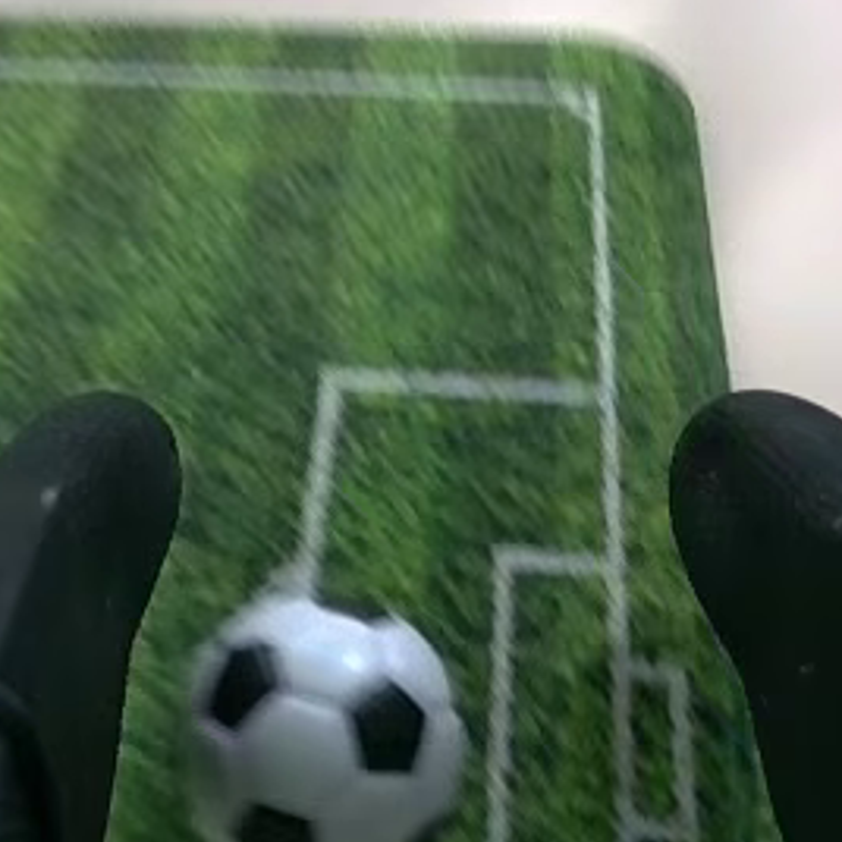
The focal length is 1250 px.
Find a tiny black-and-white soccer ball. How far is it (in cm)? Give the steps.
Position in the image: (325, 730)
Edges: (190, 746), (463, 746)
Span in the image = 463 - 190 = 273 px
True span ≈ 2.2 cm
Depth = focal length * true span / span in the image = 1250 * 2.2 / 273 = 10.1 cm
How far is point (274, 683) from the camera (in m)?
0.100
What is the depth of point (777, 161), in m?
0.158
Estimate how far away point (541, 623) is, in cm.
12.0
